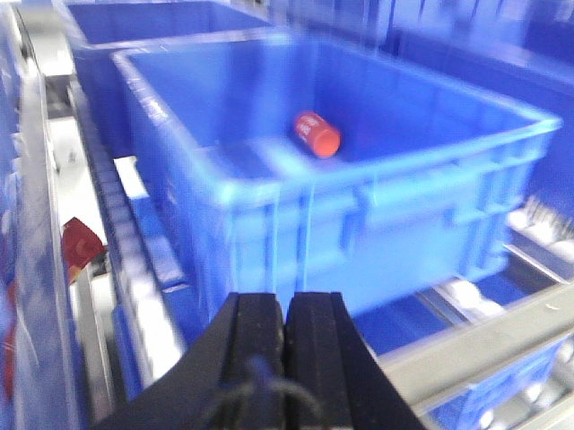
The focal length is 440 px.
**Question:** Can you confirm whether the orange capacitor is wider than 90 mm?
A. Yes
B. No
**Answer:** B

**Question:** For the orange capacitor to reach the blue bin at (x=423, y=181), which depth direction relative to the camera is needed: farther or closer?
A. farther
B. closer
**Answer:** B

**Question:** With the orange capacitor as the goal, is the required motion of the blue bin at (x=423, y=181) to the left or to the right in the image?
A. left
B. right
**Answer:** A

